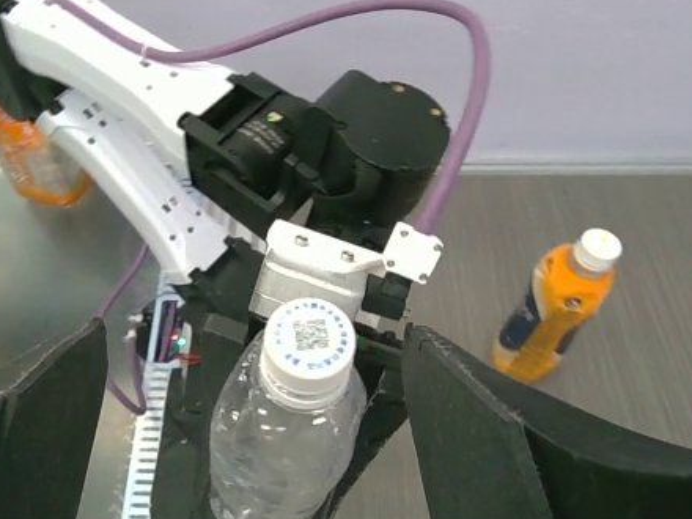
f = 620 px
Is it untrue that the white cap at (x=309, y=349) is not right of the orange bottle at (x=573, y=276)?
no

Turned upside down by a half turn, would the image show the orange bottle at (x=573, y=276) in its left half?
yes

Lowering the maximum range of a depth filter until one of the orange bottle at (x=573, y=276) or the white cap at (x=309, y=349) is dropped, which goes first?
the orange bottle

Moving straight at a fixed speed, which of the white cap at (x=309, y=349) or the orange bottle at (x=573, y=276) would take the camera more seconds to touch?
the orange bottle

